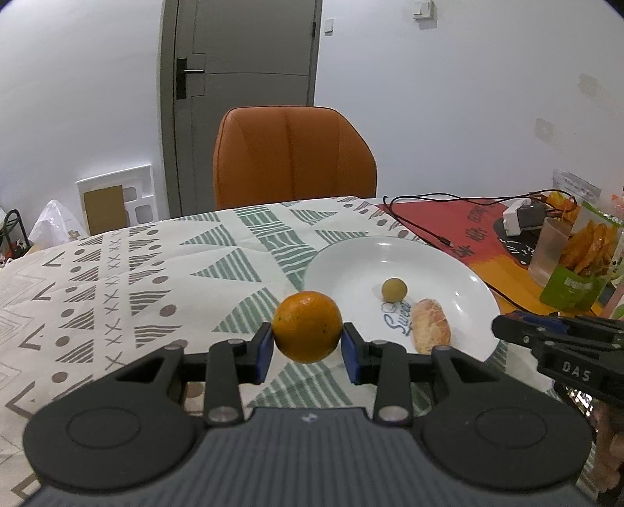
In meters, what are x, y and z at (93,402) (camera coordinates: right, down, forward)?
(-0.055, 0.036, 0.051)

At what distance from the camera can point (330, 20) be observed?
121.8cm

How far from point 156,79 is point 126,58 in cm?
22.5

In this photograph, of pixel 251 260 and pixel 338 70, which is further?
pixel 338 70

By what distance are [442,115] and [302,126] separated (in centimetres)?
51.0

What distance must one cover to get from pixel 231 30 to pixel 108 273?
1.522m

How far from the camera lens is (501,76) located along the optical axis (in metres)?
0.586

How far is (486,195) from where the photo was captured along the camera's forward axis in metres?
0.775

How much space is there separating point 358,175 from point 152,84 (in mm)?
1223

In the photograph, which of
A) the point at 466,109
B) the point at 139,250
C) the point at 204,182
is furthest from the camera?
the point at 204,182

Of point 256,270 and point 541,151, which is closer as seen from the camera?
point 256,270

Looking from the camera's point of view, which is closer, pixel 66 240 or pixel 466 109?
pixel 466 109

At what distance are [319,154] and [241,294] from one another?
605 mm

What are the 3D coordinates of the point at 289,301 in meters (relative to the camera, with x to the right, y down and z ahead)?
(-0.010, 0.020, 0.143)

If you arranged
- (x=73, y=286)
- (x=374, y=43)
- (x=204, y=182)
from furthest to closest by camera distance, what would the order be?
(x=204, y=182)
(x=374, y=43)
(x=73, y=286)

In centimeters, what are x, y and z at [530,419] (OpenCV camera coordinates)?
(5.3, 3.8, 4.6)

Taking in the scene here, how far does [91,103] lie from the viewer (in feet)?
3.356

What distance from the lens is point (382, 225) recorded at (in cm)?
44.6

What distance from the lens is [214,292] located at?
11.53 inches

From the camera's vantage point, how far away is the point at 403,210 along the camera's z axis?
55.6 cm

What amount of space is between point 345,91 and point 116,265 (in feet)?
4.532

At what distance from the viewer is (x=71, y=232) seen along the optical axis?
44.37 inches

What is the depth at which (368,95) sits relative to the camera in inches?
45.79
